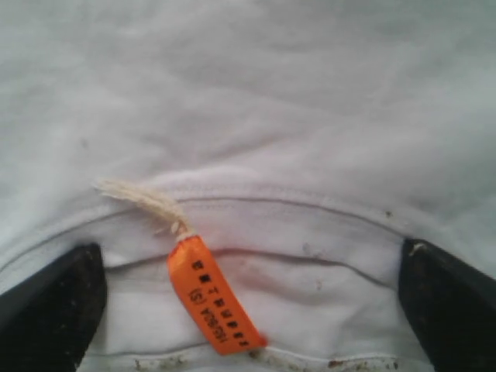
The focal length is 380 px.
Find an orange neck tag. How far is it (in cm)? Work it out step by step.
Position in the image: (208, 304)
Endpoints: (190, 313), (230, 288)
Size in pixels = √((230 − 190)² + (313 − 288)²) = 47 px
Real size ≈ 1.3 cm
Distance from the camera = focal length × real size ÷ size in pixels = 380 × 1.3 ÷ 47 = 10.5 cm
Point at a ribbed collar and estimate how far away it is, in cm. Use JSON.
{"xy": [325, 213], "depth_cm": 11.8}
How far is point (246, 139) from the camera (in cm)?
11.1
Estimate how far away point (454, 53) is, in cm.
10.5
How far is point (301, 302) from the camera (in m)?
0.13
